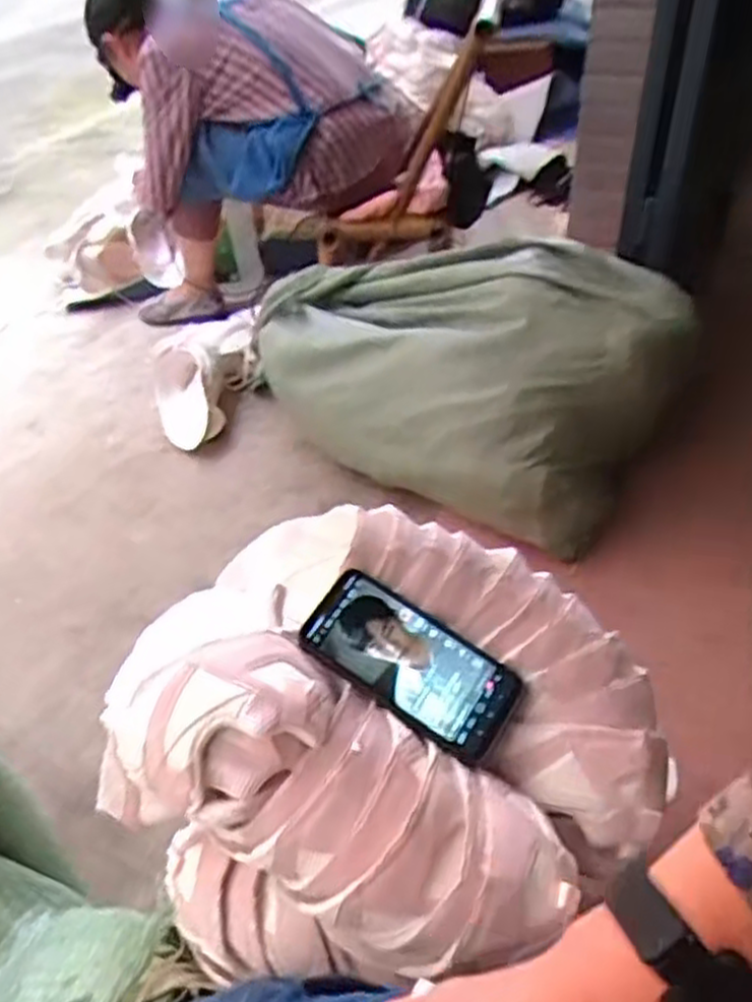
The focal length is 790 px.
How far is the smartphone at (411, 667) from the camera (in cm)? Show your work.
Opposite edges: (319, 603), (505, 729)
True span across the line of sight ≈ 16.9 cm
Span in the image = sqrt((505 - 319)^2 + (729 - 603)^2) = 225 px
Distance from the camera = focal length * true span / span in the image = 790 * 16.9 / 225 = 59.3 cm
